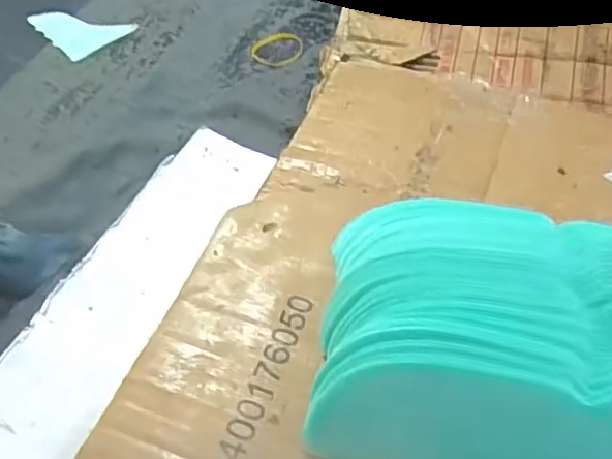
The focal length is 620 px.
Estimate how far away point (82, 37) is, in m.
0.56
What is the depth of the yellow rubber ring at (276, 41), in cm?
52.0
